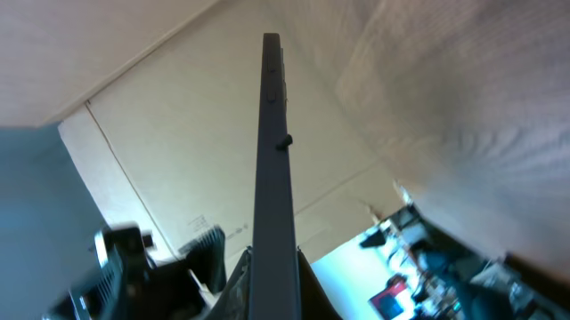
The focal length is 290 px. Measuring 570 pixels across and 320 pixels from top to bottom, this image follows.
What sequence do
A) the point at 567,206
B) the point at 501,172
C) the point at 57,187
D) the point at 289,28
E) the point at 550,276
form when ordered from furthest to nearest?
the point at 57,187 > the point at 289,28 > the point at 550,276 > the point at 501,172 > the point at 567,206

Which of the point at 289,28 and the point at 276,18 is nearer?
the point at 289,28

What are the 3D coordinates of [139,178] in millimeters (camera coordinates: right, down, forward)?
(-426, 57, 856)

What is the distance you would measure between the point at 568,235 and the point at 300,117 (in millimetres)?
640

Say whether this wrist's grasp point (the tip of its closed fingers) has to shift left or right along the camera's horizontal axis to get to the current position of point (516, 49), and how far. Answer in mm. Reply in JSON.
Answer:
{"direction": "right", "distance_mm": 147}

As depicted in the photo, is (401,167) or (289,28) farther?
(289,28)

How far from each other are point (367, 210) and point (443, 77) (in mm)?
618

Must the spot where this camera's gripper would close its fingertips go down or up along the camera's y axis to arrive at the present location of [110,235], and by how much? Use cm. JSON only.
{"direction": "down", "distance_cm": 5.1}

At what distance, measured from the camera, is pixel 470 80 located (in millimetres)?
238

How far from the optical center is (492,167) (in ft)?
0.972

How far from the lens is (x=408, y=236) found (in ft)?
11.113

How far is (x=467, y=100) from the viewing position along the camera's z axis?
26.0 cm

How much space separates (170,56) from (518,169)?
0.842 m

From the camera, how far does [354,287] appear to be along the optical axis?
346.9 cm

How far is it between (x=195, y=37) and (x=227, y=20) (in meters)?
0.105

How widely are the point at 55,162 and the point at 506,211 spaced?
11.267ft

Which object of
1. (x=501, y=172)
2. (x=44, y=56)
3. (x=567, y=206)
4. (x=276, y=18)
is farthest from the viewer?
(x=276, y=18)

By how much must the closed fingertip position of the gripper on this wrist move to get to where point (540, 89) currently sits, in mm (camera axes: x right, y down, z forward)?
(164, -79, 87)

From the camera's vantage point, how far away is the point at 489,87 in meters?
0.222

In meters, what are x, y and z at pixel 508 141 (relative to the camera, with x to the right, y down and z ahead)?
(0.194, -0.015, 0.244)

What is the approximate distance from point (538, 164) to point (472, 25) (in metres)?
0.125

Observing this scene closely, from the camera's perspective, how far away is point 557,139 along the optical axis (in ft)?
0.643

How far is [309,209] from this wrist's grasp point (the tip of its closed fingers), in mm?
765

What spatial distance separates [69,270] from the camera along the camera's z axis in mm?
2316

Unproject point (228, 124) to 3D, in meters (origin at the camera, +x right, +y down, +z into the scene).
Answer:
(-0.155, -0.098, 0.832)

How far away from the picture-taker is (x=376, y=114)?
0.558 m
